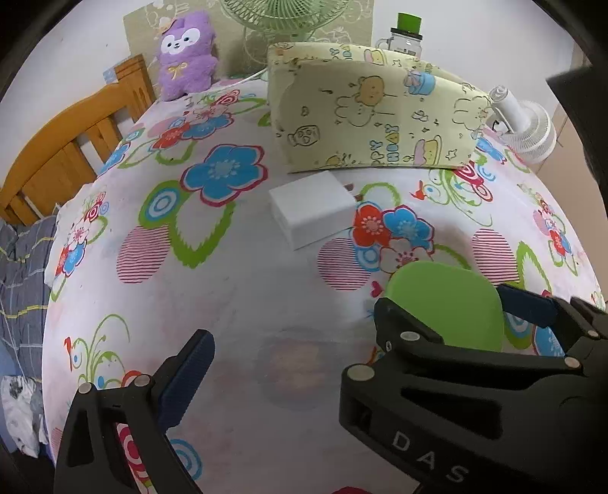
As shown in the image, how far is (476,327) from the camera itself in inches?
4.52

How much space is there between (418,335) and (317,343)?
0.061m

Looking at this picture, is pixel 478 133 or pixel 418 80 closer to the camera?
pixel 418 80

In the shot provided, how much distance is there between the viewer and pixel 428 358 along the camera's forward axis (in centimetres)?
6.1

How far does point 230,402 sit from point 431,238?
0.558ft

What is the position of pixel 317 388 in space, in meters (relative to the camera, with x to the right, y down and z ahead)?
(0.005, 0.064, 0.109)

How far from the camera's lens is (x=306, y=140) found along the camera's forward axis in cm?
15.5

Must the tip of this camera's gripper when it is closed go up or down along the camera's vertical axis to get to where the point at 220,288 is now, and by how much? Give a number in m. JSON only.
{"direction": "up", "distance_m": 0.020}

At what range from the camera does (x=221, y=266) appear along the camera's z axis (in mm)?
145

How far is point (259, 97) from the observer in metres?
0.295

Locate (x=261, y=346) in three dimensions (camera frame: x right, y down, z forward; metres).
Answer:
(-0.025, 0.044, 0.120)

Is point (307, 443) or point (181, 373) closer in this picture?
point (181, 373)

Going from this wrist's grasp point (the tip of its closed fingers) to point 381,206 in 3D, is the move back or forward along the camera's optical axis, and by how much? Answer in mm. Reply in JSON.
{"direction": "forward", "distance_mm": 39}

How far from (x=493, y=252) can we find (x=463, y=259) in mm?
41

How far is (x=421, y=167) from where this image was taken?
20.0 cm

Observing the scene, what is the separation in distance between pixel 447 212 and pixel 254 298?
0.549ft

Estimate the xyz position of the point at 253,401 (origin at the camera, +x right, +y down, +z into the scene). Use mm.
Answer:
(-28, 71, 105)

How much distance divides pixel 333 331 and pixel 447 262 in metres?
0.096

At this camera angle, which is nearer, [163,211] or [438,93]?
[438,93]

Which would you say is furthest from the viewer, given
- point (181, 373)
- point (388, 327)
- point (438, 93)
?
point (438, 93)

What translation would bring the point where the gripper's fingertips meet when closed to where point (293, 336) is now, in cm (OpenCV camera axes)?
(-0.7, 0.4, -0.7)

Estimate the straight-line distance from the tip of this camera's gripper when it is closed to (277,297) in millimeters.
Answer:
24

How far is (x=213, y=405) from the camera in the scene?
10.3 centimetres

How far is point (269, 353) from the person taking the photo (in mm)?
119

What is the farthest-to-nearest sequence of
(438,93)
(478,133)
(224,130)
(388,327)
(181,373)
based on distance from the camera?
(224,130), (478,133), (438,93), (388,327), (181,373)

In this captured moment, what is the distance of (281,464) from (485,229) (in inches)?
9.13

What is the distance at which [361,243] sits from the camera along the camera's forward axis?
153mm
